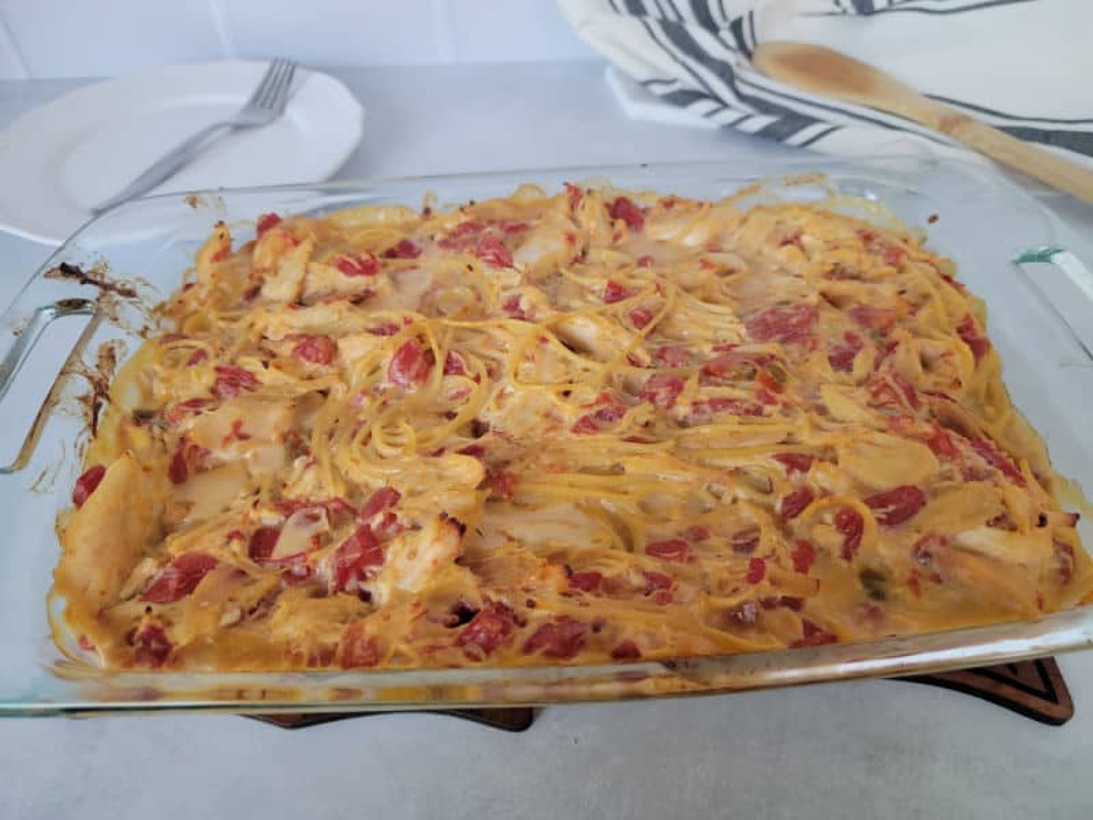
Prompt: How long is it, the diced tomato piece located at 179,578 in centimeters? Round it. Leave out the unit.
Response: 3

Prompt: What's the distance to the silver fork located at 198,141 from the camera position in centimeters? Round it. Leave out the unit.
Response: 62

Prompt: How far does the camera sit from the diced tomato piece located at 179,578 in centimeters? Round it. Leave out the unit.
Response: 41

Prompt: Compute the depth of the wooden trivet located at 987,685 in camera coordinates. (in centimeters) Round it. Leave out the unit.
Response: 42

